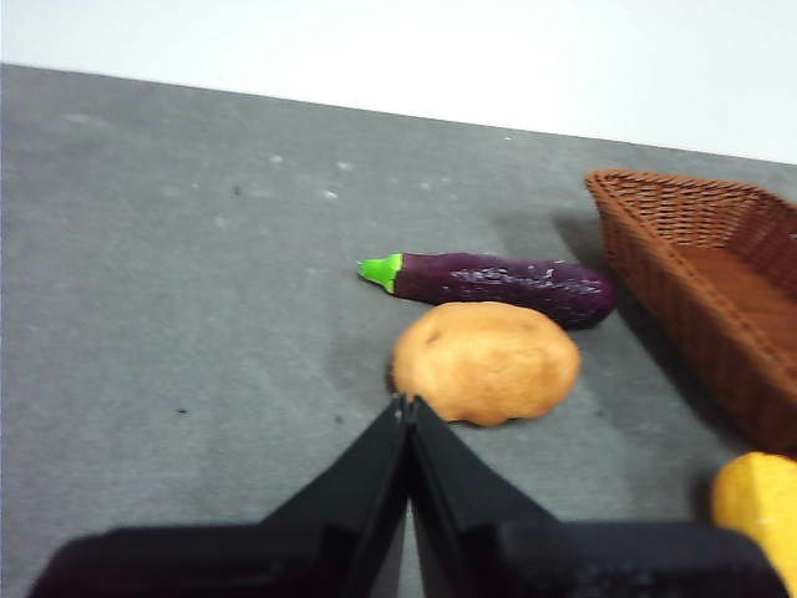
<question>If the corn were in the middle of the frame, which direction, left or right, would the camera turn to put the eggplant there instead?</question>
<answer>left</answer>
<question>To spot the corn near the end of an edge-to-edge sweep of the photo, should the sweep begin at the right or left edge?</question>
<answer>left</answer>
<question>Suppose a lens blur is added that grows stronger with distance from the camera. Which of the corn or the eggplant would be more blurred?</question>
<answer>the eggplant</answer>
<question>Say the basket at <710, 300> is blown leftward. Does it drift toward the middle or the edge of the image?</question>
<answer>the middle</answer>
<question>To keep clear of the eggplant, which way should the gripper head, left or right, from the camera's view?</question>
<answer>left</answer>
